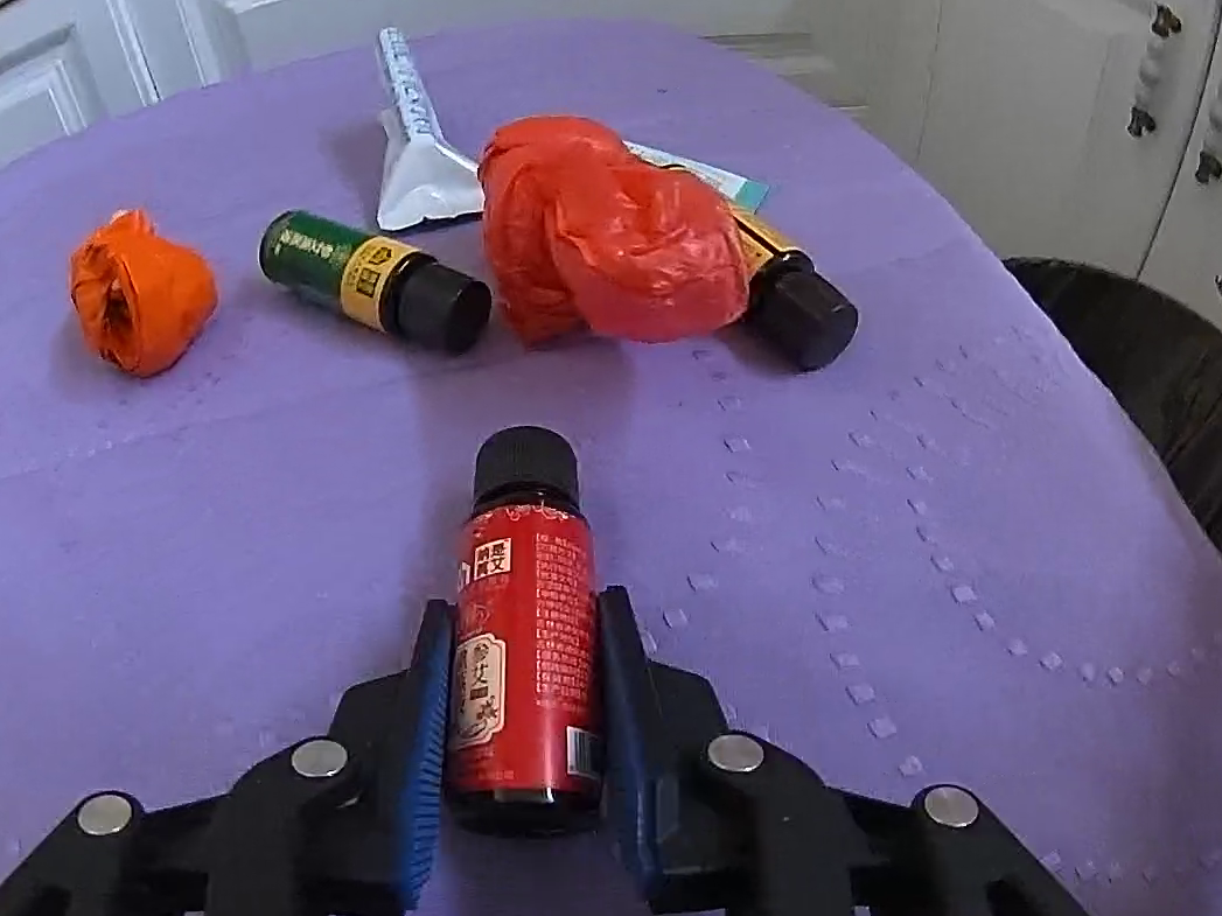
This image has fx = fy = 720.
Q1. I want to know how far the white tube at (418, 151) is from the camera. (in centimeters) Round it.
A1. approx. 21 centimeters

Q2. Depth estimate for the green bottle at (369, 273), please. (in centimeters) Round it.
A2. approx. 17 centimeters

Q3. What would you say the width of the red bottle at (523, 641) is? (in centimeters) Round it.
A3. approx. 2 centimeters

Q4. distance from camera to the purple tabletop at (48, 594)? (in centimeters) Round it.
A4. approx. 14 centimeters

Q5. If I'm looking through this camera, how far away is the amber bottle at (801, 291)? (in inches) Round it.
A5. approx. 6 inches

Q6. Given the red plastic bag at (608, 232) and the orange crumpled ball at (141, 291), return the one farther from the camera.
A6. the orange crumpled ball

